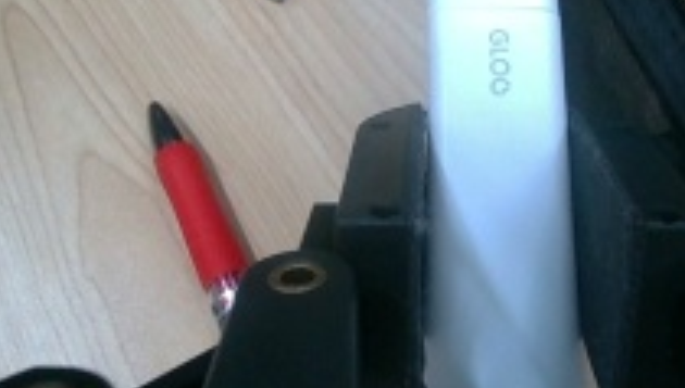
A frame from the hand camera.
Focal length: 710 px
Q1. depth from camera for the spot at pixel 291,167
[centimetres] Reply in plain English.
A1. 19.3 cm or so.

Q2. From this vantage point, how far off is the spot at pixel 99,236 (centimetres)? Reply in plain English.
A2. Approximately 18.7 cm.

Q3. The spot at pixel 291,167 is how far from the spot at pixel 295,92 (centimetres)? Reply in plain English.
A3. About 2.3 cm apart.

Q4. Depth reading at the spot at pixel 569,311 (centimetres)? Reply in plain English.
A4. Roughly 9.1 cm from the viewpoint.

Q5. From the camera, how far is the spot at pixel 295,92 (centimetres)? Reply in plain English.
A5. Approximately 20.2 cm.

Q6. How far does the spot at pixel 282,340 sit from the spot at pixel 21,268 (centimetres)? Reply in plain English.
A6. Just about 13.9 cm.

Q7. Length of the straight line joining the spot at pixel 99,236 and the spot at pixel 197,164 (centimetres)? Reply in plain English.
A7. My estimate is 3.0 cm.

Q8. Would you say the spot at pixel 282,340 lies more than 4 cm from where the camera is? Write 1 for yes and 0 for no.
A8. 1

